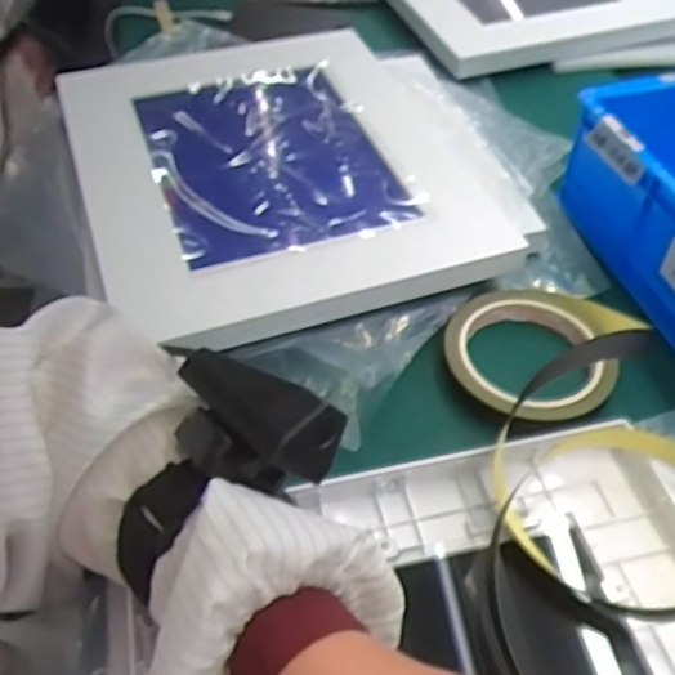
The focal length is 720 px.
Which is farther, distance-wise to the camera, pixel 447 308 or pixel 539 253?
pixel 539 253

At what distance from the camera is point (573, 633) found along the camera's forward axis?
12.80 inches

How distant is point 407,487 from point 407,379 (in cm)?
7.4

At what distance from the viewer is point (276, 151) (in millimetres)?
526

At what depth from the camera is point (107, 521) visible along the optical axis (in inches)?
10.86

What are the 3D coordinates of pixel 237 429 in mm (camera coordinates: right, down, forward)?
(-37, 34, 262)

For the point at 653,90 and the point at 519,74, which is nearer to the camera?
the point at 653,90

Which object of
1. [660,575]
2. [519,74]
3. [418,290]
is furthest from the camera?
[519,74]

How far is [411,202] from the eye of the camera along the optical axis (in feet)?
1.554

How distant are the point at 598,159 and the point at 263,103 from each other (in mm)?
262

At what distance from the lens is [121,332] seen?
326mm

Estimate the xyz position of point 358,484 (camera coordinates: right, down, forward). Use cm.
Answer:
(1.0, 7.3, 35.4)

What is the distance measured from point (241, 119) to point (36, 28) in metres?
0.717

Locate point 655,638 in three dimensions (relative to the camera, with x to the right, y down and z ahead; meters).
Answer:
(0.137, 0.130, 0.310)

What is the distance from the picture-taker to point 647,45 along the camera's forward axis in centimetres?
69.0

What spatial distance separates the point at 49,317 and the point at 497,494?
0.228 m

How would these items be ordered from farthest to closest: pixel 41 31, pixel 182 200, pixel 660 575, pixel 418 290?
pixel 41 31 > pixel 182 200 > pixel 418 290 > pixel 660 575

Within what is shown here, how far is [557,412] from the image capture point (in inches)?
15.50

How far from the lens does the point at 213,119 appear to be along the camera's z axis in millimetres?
558

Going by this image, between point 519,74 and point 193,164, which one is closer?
point 193,164

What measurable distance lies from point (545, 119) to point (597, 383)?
41.2 centimetres

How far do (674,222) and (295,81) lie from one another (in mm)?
327

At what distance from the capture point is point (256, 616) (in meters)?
0.223
